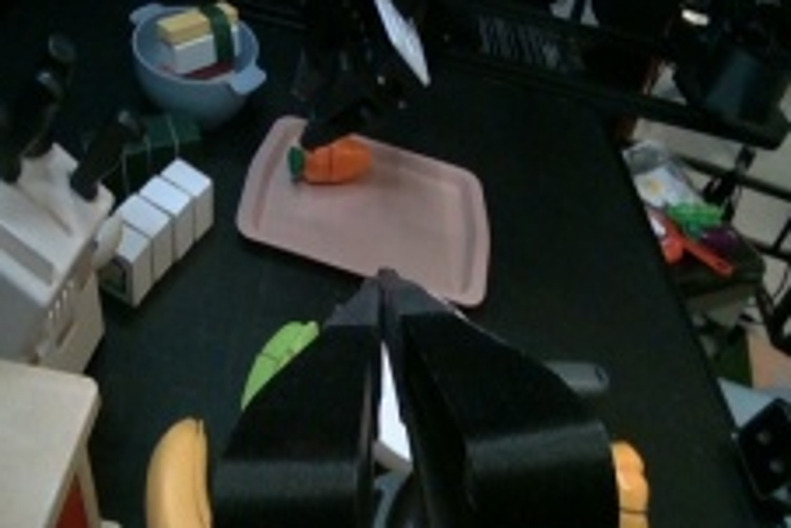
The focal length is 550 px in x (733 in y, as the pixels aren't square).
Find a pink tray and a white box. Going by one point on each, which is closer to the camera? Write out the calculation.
Pink tray: pixel (418, 218), depth ~ 51.7 cm
White box: pixel (180, 173), depth ~ 44.4 cm
Comparison: 44.4 < 51.7
Answer: white box
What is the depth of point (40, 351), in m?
0.29
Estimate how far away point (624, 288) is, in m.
0.51
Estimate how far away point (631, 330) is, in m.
0.48
